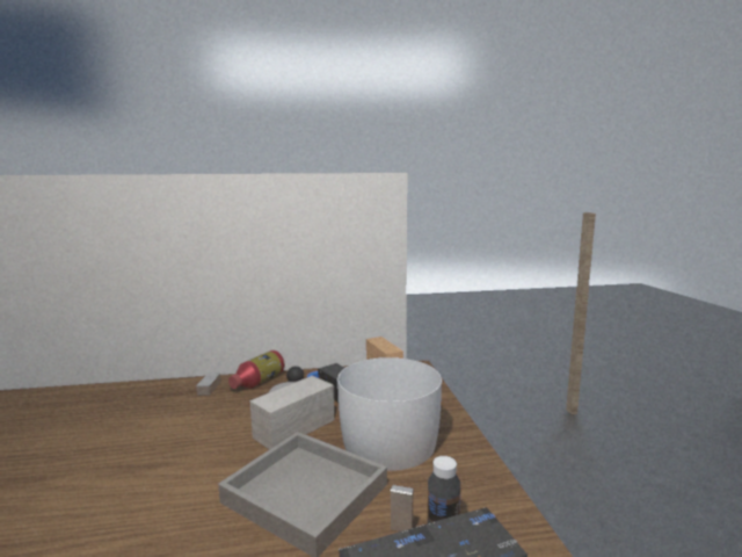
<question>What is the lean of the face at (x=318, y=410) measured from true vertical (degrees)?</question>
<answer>0 degrees.</answer>
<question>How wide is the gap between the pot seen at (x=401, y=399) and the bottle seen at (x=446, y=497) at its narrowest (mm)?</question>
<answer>103 millimetres.</answer>
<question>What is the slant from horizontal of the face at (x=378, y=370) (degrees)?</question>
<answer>89 degrees.</answer>
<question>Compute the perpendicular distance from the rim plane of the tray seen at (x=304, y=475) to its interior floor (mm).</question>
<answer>24 millimetres.</answer>
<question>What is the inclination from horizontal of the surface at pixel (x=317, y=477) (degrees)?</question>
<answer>0 degrees.</answer>
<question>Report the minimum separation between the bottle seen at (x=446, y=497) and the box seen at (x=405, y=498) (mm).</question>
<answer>21 millimetres.</answer>
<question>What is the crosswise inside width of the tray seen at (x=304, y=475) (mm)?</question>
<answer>156 millimetres.</answer>
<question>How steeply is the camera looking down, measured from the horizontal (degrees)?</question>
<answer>12 degrees.</answer>
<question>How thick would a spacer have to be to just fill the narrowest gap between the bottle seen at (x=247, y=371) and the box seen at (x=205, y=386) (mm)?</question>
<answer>42 millimetres.</answer>
